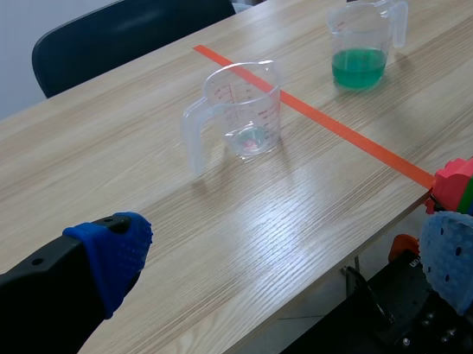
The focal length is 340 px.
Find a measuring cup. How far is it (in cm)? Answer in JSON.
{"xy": [243, 110], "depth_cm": 37.2}
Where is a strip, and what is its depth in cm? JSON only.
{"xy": [395, 161], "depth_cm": 39.0}
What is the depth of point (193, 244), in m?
0.358
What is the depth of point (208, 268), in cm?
33.7
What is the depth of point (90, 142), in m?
0.507
